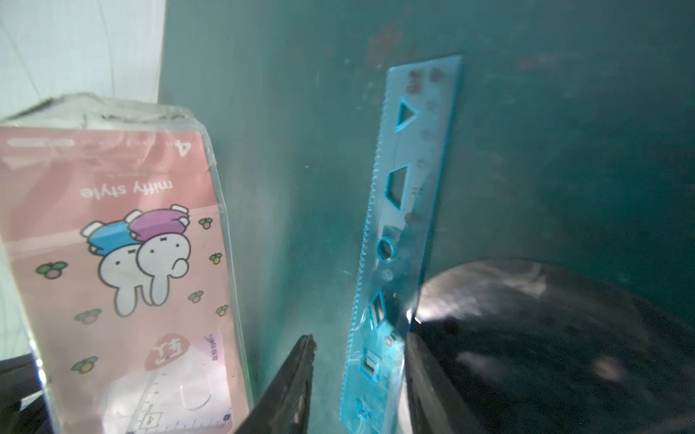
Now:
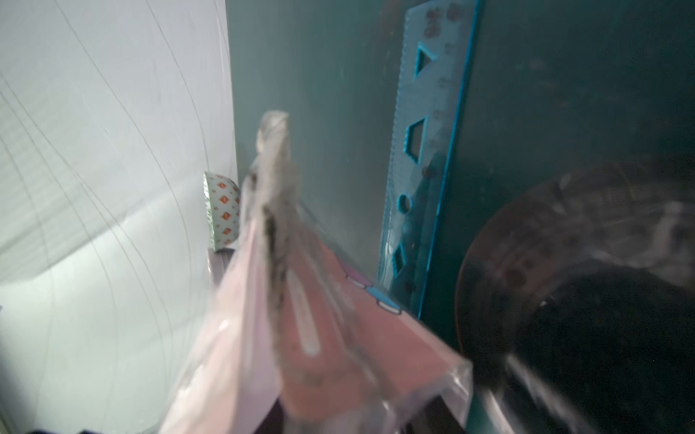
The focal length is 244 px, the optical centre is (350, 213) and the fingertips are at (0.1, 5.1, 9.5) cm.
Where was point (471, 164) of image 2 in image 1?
[447, 220]
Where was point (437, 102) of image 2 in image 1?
[421, 152]
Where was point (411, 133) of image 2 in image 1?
[391, 180]
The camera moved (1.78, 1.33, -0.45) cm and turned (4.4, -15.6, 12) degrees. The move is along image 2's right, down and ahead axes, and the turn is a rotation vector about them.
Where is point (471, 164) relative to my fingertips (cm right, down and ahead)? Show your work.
Same point in image 1: (447, 220)
Lens distortion: small
With the camera's turn undone = (447, 220) rotated by (-4.4, 15.6, -12) degrees = (537, 210)
Disparity in x = 537 - 471 = 66 px
Pixels from centre = 537 - 350 = 187 px
Depth = (focal length × move right - pixels from centre × move ahead) / disparity = (244 × 1.78 - 187 × (-0.45)) / 66 = (434.32 - (-84.15)) / 66 = 518.47 / 66 = 7.9 cm
Right of the camera = (x - centre x) × depth / focal length = (471 - 350) × 7.9 / 244 = 3.9 cm
Down from the camera = (y - centre y) × depth / focal length = (164 - 213) × 7.9 / 244 = -1.6 cm
From the fingertips = (right, down, depth) - fingertips = (3.9, -1.6, 7.9) - (0.1, 5.1, 9.5) = (3.8, -6.7, -1.6) cm
Between the fingers? no
